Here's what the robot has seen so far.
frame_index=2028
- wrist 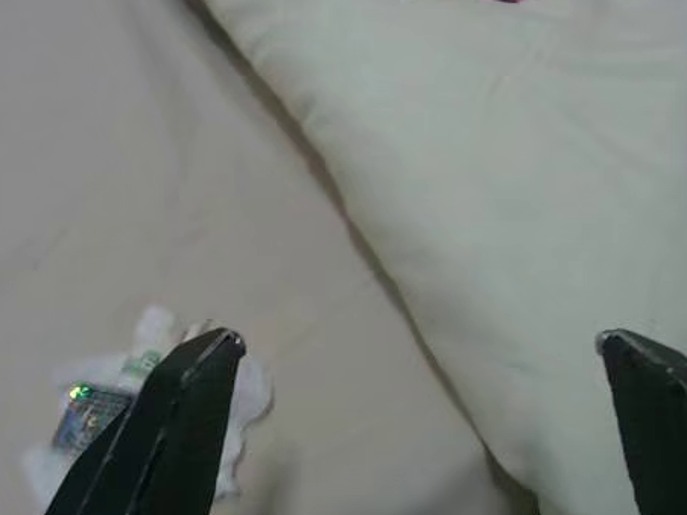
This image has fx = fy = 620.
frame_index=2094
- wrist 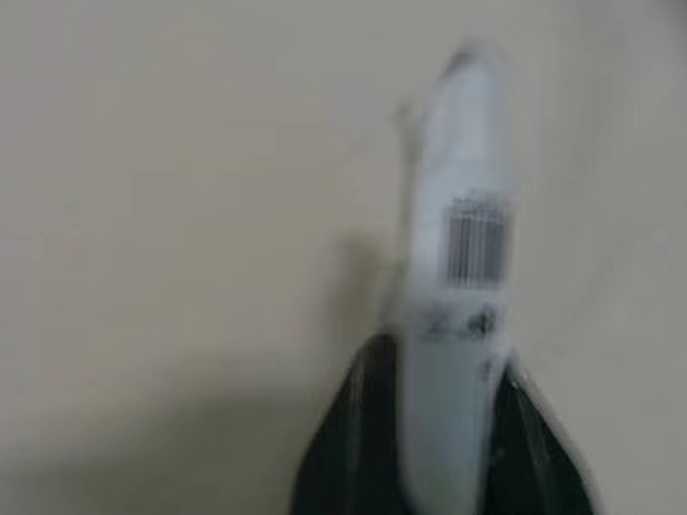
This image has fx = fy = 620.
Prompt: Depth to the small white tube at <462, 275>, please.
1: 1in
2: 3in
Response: 2

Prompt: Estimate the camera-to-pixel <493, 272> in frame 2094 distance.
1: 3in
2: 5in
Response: 1

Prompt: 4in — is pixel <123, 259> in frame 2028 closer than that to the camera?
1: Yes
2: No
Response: 2

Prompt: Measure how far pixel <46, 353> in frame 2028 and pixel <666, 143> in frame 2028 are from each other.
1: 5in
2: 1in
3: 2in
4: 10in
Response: 4

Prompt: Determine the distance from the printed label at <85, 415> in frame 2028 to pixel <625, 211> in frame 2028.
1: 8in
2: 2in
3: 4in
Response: 1

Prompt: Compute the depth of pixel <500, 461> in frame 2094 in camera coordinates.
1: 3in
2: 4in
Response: 1

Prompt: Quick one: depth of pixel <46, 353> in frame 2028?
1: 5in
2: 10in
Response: 2

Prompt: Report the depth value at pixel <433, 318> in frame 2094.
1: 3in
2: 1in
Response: 1

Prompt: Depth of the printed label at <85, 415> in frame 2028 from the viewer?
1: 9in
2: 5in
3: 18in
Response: 1

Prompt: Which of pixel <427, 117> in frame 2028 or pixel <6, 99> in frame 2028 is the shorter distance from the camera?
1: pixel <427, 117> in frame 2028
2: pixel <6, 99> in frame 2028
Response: 1

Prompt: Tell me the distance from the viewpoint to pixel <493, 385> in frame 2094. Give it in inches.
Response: 3in

